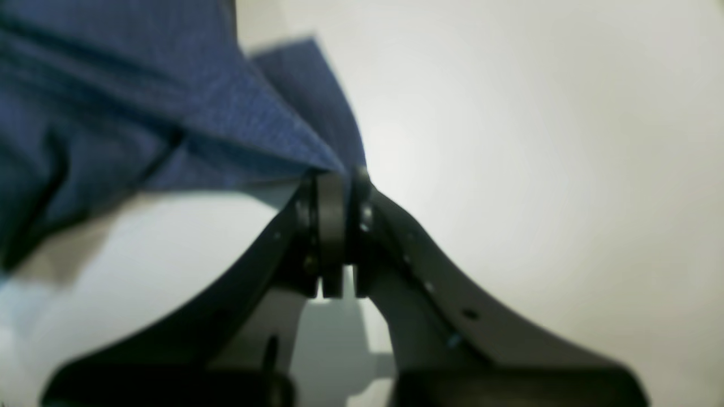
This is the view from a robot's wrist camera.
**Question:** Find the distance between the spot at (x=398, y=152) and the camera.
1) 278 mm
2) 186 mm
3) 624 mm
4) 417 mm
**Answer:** 2

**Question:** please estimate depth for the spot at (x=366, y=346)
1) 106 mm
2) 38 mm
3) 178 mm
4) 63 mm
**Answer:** 3

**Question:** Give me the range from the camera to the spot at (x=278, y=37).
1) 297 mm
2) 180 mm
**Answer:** 2

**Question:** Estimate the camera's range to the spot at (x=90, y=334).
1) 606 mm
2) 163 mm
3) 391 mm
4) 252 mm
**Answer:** 2

